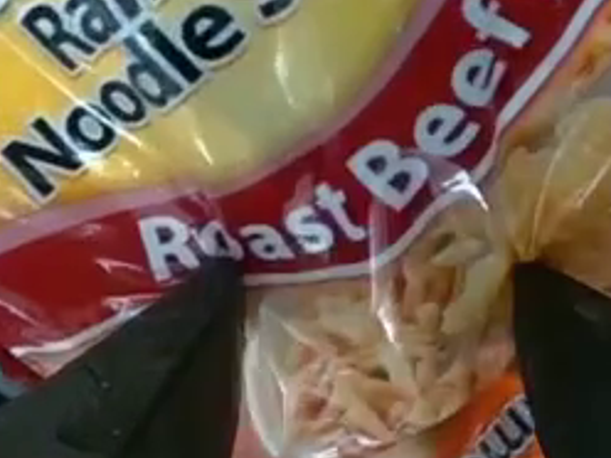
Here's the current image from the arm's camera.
Measured from the camera, is the spot at pixel <353, 299> farther than the spot at pixel <193, 427>?
Answer:
Yep.
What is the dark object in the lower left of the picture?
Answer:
A black gripper finger
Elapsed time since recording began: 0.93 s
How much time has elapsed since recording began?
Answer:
0.93 s
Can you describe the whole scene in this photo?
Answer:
A close-up shows a shiny plastic food packet with a yellow area, a curved red band and pictures of food. Two dark gripper fingers reach in from the lower left and the right. Part of an orange patch with white lettering shows near the bottom right.
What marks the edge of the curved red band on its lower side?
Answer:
A thin white line runs along its lower edge.
